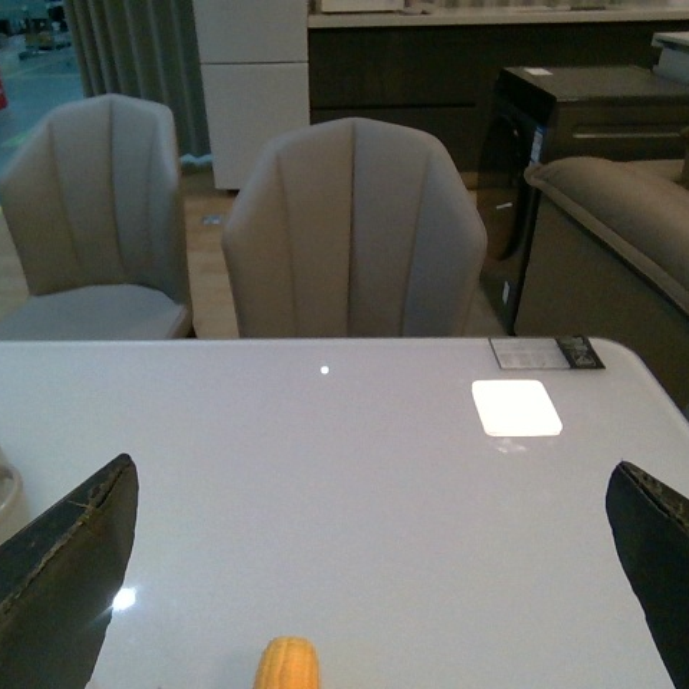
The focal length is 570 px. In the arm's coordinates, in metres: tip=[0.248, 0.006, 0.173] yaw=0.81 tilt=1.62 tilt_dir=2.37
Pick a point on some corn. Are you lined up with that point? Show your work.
Corn: pixel (287, 666)
Spot straight below the gripper: below the picture
Offset right in the picture ≈ -0.037 m
Offset up in the picture ≈ 0.151 m
Picture right, in the arm's axes = (cos(yaw), sin(yaw)) = (cos(0.81), sin(0.81)) = (0.689, 0.724)
Picture up, in the arm's axes = (-sin(yaw), cos(yaw)) = (-0.724, 0.689)
Move = offset right × picture right + offset up × picture up = -0.037 × (0.689, 0.724) + 0.151 × (-0.724, 0.689) = (-0.135, 0.077) m
Target = tip + move = (0.248, 0.006) + (-0.135, 0.077) = (0.113, 0.083) m
Length of the move = √((-0.135)² + 0.077²) = 0.155 m
Lined up (within 0.02 m)? 0.155 ≥ 0.02, so no
